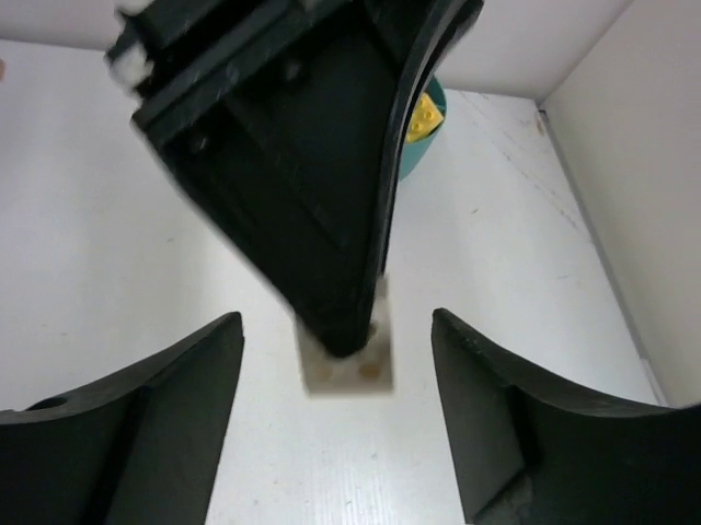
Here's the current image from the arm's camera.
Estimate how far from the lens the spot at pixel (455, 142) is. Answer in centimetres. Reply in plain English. About 56.3 cm from the camera.
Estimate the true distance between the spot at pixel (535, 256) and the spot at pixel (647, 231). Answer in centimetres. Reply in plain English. About 13.8 cm, straight-line.
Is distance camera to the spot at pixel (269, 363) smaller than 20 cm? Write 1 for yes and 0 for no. 0
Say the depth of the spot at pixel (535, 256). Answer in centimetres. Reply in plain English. 51.5 cm.
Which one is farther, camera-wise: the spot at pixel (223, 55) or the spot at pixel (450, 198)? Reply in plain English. The spot at pixel (450, 198) is more distant.
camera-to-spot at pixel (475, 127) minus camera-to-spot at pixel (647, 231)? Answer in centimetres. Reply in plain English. 7.7 cm behind.
